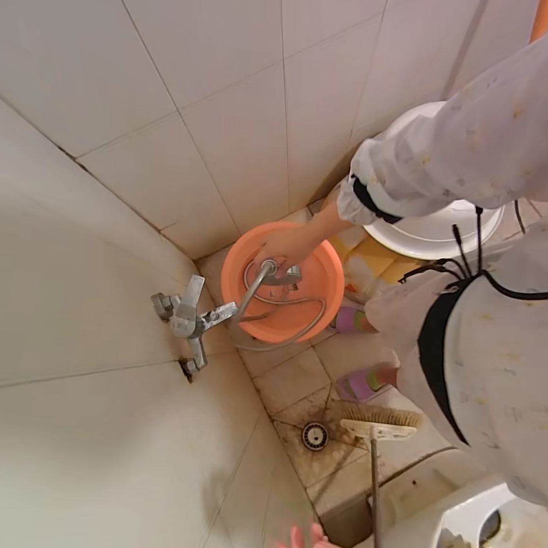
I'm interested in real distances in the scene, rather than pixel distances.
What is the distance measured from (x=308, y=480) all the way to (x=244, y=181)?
111.9 centimetres

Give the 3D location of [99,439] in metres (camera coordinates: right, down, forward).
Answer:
(-0.202, 0.191, 0.347)

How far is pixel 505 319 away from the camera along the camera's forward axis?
0.32 meters

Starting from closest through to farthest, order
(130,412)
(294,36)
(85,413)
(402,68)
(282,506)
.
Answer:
(85,413), (130,412), (294,36), (402,68), (282,506)

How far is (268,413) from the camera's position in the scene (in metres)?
1.17

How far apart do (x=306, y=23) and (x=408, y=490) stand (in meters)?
1.39

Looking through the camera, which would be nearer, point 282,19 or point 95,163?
point 282,19

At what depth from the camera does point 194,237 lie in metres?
1.10

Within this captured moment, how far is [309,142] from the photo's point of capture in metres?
1.00

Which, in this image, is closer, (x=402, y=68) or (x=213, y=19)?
(x=213, y=19)

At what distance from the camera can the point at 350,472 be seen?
1100 millimetres

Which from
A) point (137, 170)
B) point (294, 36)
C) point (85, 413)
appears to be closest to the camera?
point (85, 413)

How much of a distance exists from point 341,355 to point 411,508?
0.56 meters

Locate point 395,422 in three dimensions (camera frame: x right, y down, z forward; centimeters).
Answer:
(45.9, 56.4, 111.7)

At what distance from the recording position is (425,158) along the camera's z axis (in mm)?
327

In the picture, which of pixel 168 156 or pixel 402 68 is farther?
pixel 402 68

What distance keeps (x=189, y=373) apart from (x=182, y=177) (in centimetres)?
53.3

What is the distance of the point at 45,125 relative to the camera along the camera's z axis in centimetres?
52.9

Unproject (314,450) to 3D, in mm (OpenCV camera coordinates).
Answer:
(154, 674, 1134)

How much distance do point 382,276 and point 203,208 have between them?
2.150 ft

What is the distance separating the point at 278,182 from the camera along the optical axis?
1130 millimetres

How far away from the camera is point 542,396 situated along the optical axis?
27.5cm

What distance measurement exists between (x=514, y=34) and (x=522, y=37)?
3.7cm
